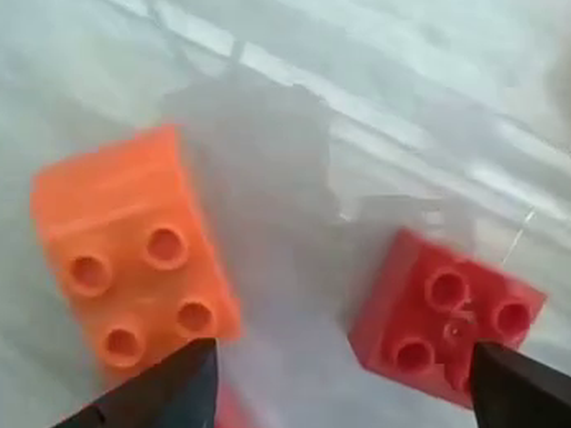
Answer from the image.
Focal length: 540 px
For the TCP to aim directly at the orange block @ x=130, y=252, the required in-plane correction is 1.7 in to the left and 0.9 in up.
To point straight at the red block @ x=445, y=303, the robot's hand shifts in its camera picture up.
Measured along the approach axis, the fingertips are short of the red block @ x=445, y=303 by 0.3 in.
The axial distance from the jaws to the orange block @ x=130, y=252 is 0.3 in.
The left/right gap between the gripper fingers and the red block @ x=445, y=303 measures 0.9 in to the right.
